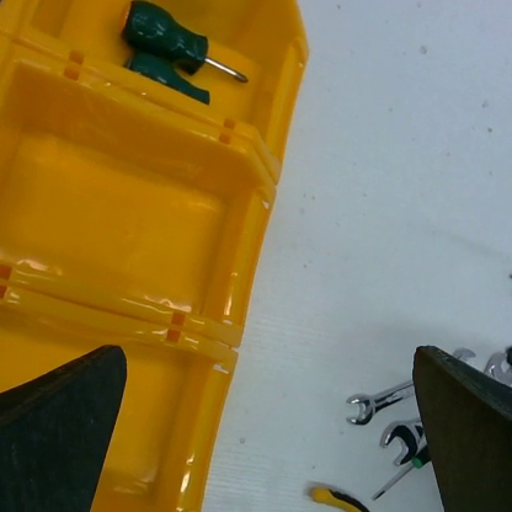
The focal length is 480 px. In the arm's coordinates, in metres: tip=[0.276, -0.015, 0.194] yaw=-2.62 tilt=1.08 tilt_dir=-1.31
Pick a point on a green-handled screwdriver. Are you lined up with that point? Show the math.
Green-handled screwdriver: at (166, 42)
Where the gripper would land if it went straight down: (150, 361)
Offset right in the picture: about -0.003 m
Offset up in the picture: about 0.214 m
Picture right, in the arm's axes = (cos(yaw), sin(yaw)) = (cos(-2.62), sin(-2.62)) = (-0.867, -0.498)
Picture up, in the arm's axes = (-sin(yaw), cos(yaw)) = (0.498, -0.867)
Move = offset right * picture right + offset up * picture up = -0.003 * (-0.867, -0.498) + 0.214 * (0.498, -0.867) = (0.109, -0.184) m
Goal = tip + move = (0.276, -0.015) + (0.109, -0.184) = (0.385, -0.199) m
Length of the move = sqrt(0.109^2 + (-0.184)^2) = 0.214 m
Lined up (within 0.02 m)? 0.214 >= 0.02, so no
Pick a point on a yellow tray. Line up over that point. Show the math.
Yellow tray: at (248, 235)
Where the gripper would land if it went straight down: (150, 361)
Offset right in the picture: about 0.054 m
Offset up in the picture: about 0.083 m
Picture right, in the arm's axes = (cos(yaw), sin(yaw)) = (cos(-2.62), sin(-2.62)) = (-0.867, -0.498)
Picture up, in the arm's axes = (-sin(yaw), cos(yaw)) = (0.498, -0.867)
Move = offset right * picture right + offset up * picture up = 0.054 * (-0.867, -0.498) + 0.083 * (0.498, -0.867) = (-0.005, -0.099) m
Goal = tip + move = (0.276, -0.015) + (-0.005, -0.099) = (0.271, -0.114) m
Length of the move = sqrt((-0.005)^2 + (-0.099)^2) = 0.099 m
Already lined up (within 0.02 m)? 0.099 >= 0.02, so no
